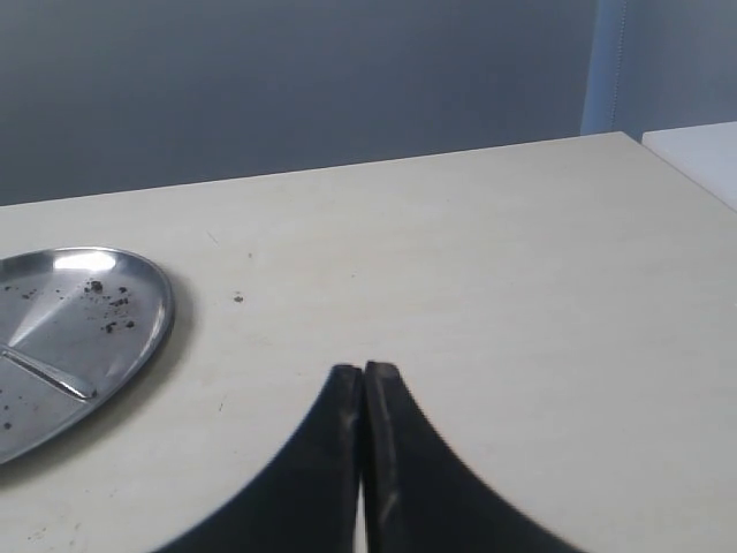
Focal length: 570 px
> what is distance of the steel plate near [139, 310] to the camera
Its depth is about 444 mm.
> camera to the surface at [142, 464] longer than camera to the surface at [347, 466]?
Yes.
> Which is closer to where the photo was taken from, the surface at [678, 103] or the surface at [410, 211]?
The surface at [410, 211] is in front.
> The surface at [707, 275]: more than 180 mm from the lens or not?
Yes.
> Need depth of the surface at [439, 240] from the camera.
Estimated at 494 mm.
